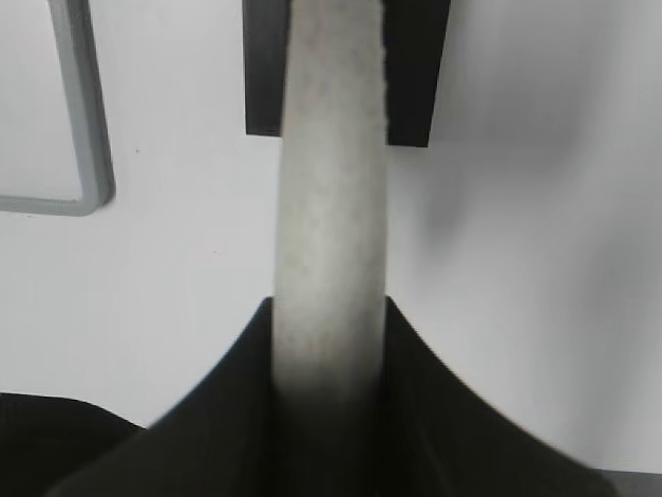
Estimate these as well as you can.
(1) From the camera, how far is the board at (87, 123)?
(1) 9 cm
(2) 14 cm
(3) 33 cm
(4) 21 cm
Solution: (4) 21 cm
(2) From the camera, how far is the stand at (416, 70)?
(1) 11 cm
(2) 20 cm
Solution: (2) 20 cm
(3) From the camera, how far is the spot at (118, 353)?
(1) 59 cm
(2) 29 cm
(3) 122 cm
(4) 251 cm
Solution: (2) 29 cm
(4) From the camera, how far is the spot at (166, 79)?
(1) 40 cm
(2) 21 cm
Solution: (2) 21 cm
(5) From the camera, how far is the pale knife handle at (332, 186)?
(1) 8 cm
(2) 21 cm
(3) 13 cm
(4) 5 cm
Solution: (1) 8 cm
